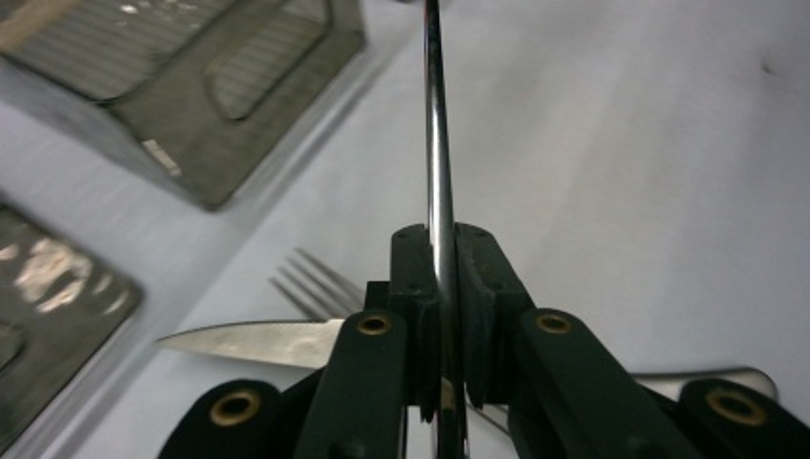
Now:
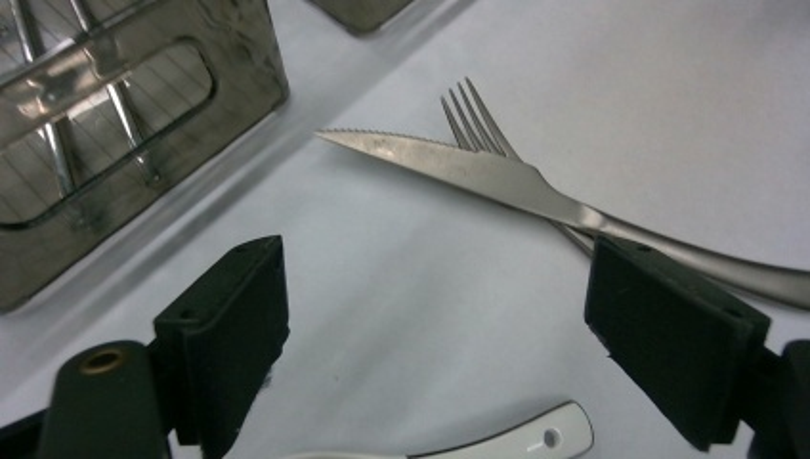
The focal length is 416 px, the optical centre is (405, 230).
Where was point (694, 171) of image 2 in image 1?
[580, 271]
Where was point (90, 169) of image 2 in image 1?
out of view
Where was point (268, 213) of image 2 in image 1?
[124, 436]
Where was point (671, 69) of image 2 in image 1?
[539, 159]
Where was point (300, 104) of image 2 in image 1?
[157, 301]
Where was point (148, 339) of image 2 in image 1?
out of view
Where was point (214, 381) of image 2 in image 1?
on the gripper
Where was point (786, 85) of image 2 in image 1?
[664, 144]
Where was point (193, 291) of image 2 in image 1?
on the gripper
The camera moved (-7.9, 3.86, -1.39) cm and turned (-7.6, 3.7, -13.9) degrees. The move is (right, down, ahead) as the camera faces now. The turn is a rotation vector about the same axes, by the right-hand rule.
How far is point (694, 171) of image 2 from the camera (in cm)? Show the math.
In image 1: (580, 271)
Lens distortion: small
Without the rotation = (580, 271) rotated by (7.6, -3.7, 13.9) degrees = (540, 252)
Disparity in x = 540 - 694 = -154 px
Pixels from centre = 540 - 405 = 135 px
Depth = (focal length * move right - pixels from centre * move ahead) / disparity = (416 * (-7.9) - 135 * (-1.39)) / (-154) = (-3286.4 - (-187.65)) / (-154) = -3098.75 / (-154) = 20.1 cm
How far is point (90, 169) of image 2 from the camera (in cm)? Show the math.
In image 1: out of view, so can't triangulate
Depth ≈ 17.8 cm
